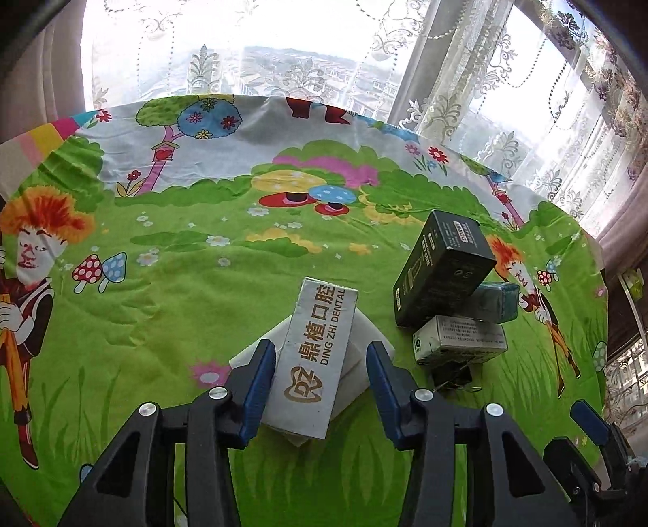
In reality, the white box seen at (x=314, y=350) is 1.2 inches wide.
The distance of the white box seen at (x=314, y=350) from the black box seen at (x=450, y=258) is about 3.5 inches.
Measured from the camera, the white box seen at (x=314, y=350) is 4.5 inches away.
